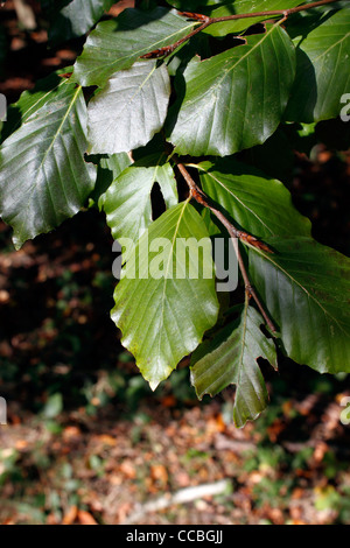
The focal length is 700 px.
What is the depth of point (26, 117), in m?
0.308
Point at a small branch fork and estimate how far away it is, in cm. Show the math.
Location: (233, 238)
Endpoints: (176, 160), (275, 331)
Size in the image = √((275 - 176)² + (331 - 160)²) = 198 px
Real size ≈ 8.2 cm
Distance from the camera = focal length · real size / size in the image = 700 · 8.2 / 198 = 29.0 cm
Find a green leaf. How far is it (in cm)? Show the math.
Location: (166, 296)
Endpoints: (152, 387), (187, 201)
Size in the image = √((187 - 152)² + (387 - 201)²) = 189 px
Real size ≈ 7.5 cm
Distance from the camera = focal length · real size / size in the image = 700 · 7.5 / 189 = 27.8 cm
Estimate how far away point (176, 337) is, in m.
0.276
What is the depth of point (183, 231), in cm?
27.7
